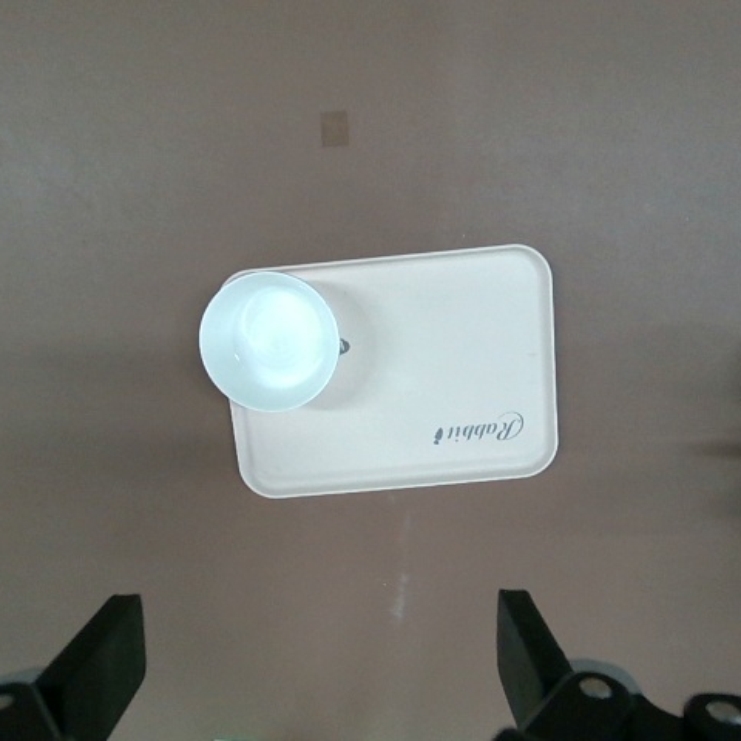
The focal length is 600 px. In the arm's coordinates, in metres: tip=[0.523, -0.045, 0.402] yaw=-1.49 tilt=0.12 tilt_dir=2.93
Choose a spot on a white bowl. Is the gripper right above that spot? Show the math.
White bowl: at (269, 335)
Going straight down, the gripper lands at: (366, 354)
Error right in the picture ≈ -0.086 m
Error up in the picture ≈ 0.022 m
Picture right, in the arm's axes = (cos(yaw), sin(yaw)) = (cos(-1.49), sin(-1.49)) = (0.081, -0.997)
Picture up, in the arm's axes = (-sin(yaw), cos(yaw)) = (0.997, 0.081)
Move = error right * picture right + error up * picture up = -0.086 * (0.081, -0.997) + 0.022 * (0.997, 0.081) = (0.015, 0.088) m
Target = tip + move = (0.523, -0.045) + (0.015, 0.088) = (0.538, 0.043) m
Length of the move = sqrt(0.015^2 + 0.088^2) = 0.089 m
Lined up (within 0.02 m)? 0.089 >= 0.02, so no
